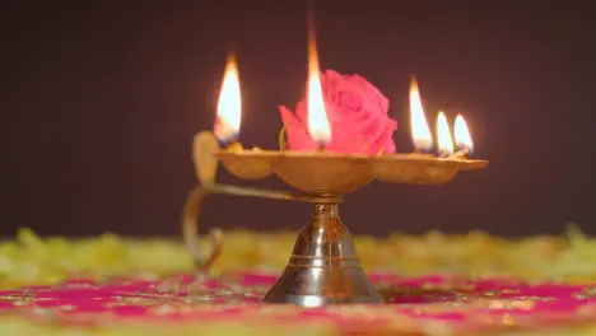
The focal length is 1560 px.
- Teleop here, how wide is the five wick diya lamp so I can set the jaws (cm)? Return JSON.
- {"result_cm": 13.7}
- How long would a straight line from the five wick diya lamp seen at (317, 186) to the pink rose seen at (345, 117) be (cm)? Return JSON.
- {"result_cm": 3.4}
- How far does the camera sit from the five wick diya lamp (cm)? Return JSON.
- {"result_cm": 70.4}
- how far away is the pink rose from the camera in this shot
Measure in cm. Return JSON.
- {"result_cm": 70.8}
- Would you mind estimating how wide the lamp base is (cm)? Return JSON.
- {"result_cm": 4.7}
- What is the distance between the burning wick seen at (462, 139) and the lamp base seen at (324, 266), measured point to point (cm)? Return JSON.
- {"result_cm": 9.5}
